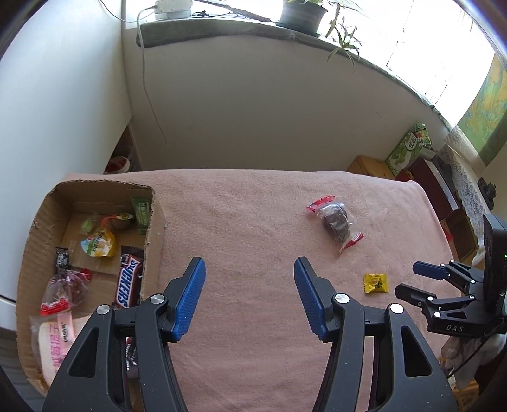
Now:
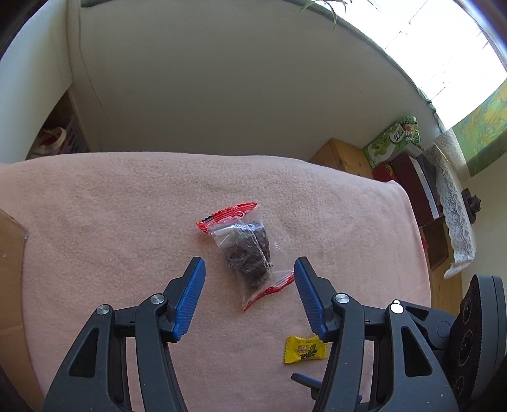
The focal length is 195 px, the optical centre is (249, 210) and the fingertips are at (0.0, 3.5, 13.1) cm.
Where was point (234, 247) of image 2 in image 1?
[332, 215]
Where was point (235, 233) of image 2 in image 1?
[330, 208]
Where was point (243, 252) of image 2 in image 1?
[336, 218]
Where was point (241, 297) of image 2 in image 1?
[337, 247]
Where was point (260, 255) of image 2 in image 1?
[345, 220]
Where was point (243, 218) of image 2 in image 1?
[331, 202]
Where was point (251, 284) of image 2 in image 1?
[341, 239]
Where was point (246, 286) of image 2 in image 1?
[338, 241]
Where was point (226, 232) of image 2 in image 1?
[326, 208]
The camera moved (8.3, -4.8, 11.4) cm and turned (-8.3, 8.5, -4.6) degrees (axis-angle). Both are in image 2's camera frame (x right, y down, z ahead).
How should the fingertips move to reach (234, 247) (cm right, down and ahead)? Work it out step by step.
In image 1: (332, 215)
Lens distortion: too large to triangulate
Depth ≈ 13.7 cm
Right of the camera = (x - centre x) · depth / focal length = (234 - 249) · 13.7 / 195 = -1.1 cm
Down from the camera = (y - centre y) · depth / focal length = (247 - 210) · 13.7 / 195 = 2.6 cm
Offset = (right, down, depth) - fingertips = (-1.1, 2.6, 13.7) - (0.0, 3.5, 13.1) = (-1.1, -0.9, 0.6) cm
Between the fingers? maybe
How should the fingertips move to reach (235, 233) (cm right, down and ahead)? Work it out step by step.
In image 1: (330, 208)
Lens distortion: too large to triangulate
Depth ≈ 14.0 cm
Right of the camera = (x - centre x) · depth / focal length = (235 - 249) · 14.0 / 195 = -1.0 cm
Down from the camera = (y - centre y) · depth / focal length = (233 - 210) · 14.0 / 195 = 1.7 cm
Offset = (right, down, depth) - fingertips = (-1.0, 1.7, 14.0) - (0.0, 3.5, 13.1) = (-1.0, -1.8, 0.9) cm
Between the fingers? maybe
